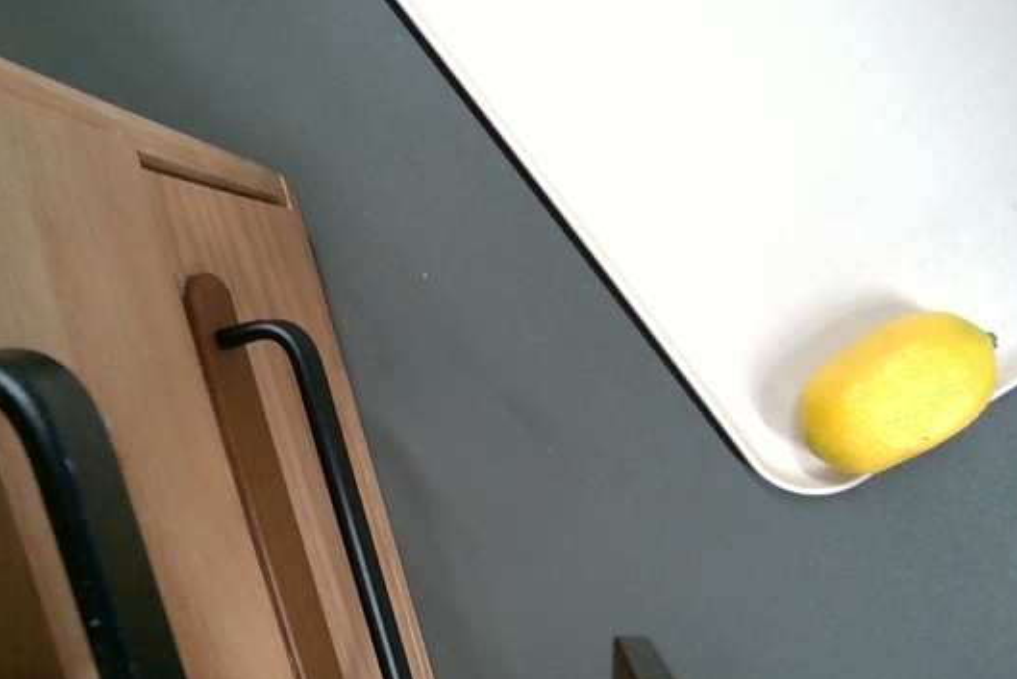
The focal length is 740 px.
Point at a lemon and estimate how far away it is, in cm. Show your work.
Position in the image: (917, 377)
Opposite edges: (867, 335), (933, 445)
Size in pixels = sqrt((933 - 867)^2 + (445 - 335)^2) = 128 px
Actual size ≈ 5.2 cm
Depth = focal length * actual size / size in pixels = 740 * 5.2 / 128 = 30.1 cm
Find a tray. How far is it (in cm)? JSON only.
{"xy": [781, 131], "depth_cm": 33.2}
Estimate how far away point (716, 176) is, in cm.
34.0
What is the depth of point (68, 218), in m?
0.200
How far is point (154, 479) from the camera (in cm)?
20.7
